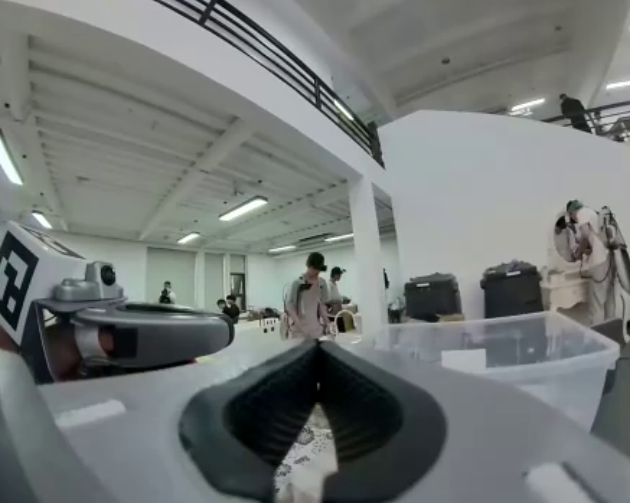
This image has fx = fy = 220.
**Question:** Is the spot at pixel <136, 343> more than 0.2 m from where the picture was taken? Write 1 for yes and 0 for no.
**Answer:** 0

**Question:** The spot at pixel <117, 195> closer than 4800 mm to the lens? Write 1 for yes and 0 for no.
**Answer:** 1

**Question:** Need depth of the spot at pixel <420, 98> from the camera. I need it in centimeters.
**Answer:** 508.2 cm.

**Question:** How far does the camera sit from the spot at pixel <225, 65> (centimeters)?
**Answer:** 114.5 cm.

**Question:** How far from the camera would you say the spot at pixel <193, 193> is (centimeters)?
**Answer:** 304.2 cm.

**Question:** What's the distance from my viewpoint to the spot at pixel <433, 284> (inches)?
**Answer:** 82.0 in.

